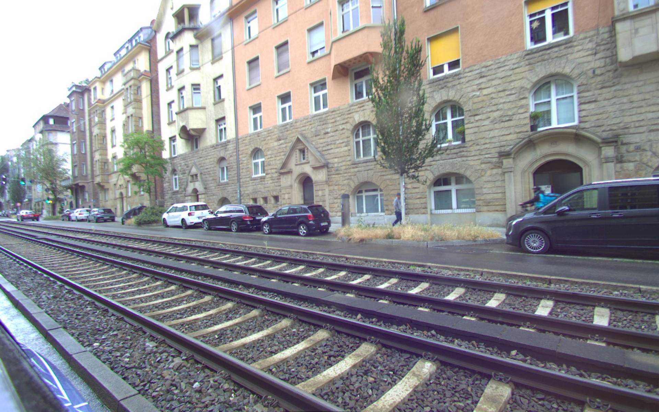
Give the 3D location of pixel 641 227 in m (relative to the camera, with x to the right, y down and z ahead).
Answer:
(7.35, 0.52, 7.93)

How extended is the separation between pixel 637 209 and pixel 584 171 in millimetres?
5648

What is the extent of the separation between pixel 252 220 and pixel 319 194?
4.46 m

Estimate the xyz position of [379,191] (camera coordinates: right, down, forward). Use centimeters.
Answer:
(302, -71, 1871)

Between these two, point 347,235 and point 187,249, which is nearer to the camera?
point 187,249

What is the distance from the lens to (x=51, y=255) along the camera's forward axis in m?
12.2

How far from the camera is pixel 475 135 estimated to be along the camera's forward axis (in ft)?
48.8

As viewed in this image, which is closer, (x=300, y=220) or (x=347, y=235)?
(x=347, y=235)

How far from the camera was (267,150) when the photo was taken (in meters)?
24.0

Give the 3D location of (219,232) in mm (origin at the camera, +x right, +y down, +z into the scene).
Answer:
(-5994, 1539, 19628)

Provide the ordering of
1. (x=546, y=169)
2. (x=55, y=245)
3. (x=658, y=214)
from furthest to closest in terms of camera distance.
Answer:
(x=55, y=245) > (x=546, y=169) > (x=658, y=214)

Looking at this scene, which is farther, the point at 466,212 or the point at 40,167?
the point at 40,167

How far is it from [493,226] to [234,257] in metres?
10.6

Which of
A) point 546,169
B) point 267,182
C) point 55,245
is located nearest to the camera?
point 546,169

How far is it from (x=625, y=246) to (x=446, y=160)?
8.27 m

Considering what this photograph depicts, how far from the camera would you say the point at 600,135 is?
11.8 meters

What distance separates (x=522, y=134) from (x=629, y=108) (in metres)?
3.24

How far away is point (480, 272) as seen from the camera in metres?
14.6

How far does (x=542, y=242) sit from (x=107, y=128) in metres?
51.0

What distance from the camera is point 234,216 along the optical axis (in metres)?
18.6

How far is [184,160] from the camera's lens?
1251 inches

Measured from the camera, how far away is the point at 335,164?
20.0 meters

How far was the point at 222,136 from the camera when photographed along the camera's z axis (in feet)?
91.7
